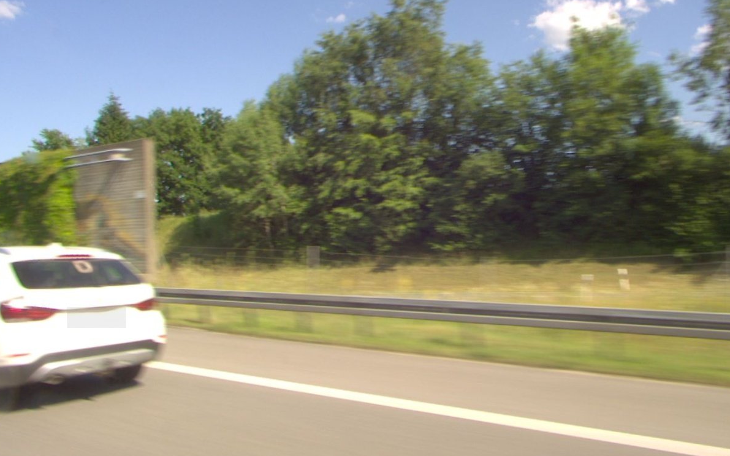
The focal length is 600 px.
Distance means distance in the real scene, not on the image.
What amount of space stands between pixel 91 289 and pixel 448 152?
3455cm

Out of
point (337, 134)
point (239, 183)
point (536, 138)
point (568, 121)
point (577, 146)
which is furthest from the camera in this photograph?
point (239, 183)

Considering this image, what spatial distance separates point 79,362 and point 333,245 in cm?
3759

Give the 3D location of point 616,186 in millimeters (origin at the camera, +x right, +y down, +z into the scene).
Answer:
(14283, -2282, 33265)

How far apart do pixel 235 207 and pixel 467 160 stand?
17318mm

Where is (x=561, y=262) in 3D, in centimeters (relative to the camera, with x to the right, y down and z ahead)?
(1087, 185, 3259)

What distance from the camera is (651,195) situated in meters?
29.7

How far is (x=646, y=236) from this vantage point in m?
30.1

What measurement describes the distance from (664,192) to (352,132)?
71.8 feet

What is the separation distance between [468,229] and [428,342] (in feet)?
89.8

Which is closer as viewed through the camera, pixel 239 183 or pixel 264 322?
pixel 264 322

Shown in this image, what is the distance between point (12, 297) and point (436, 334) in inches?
253

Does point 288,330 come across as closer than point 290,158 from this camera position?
Yes

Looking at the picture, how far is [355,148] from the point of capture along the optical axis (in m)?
42.8

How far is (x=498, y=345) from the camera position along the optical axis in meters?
8.71

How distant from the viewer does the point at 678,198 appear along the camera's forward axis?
28.5 m

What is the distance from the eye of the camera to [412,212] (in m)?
38.9

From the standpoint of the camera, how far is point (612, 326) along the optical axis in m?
7.55

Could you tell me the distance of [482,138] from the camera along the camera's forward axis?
39638mm

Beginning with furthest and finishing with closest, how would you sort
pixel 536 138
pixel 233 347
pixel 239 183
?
pixel 239 183, pixel 536 138, pixel 233 347

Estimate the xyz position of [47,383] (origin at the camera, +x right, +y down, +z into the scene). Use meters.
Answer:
(-2.56, 1.22, 5.02)

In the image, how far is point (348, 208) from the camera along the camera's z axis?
41.4 meters

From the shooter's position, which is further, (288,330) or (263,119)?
(263,119)
